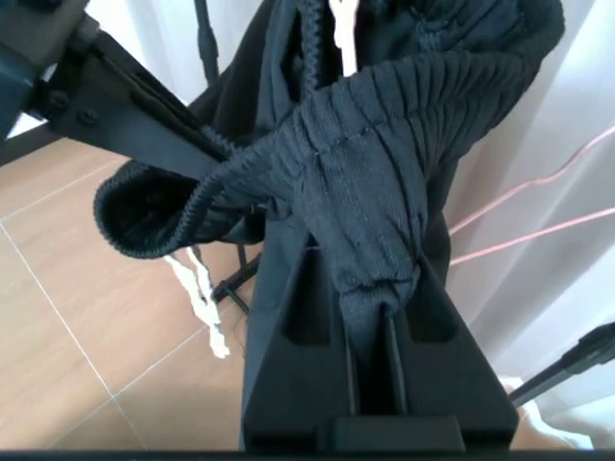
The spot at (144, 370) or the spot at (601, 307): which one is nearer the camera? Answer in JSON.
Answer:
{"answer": "spot at (601, 307)"}
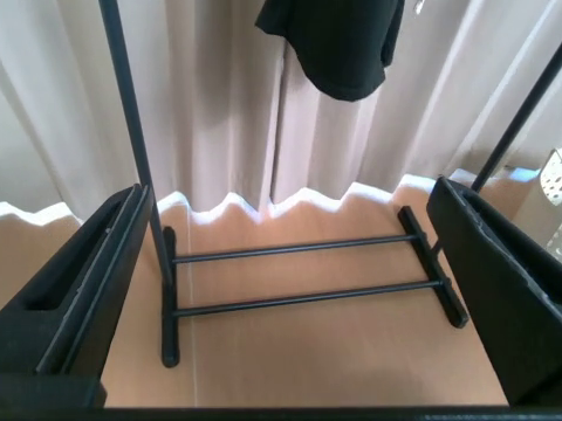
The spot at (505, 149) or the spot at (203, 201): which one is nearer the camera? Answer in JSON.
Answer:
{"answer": "spot at (505, 149)"}
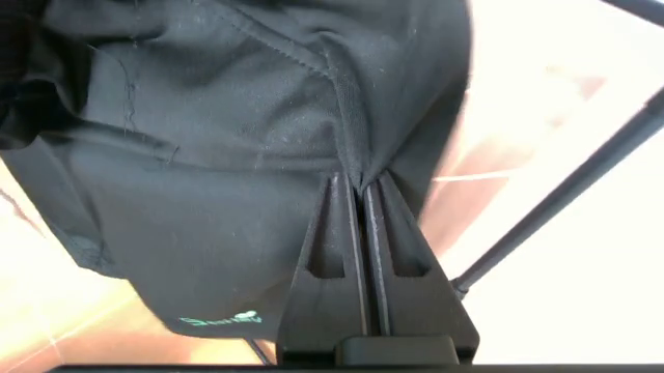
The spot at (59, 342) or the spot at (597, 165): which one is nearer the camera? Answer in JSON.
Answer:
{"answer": "spot at (597, 165)"}
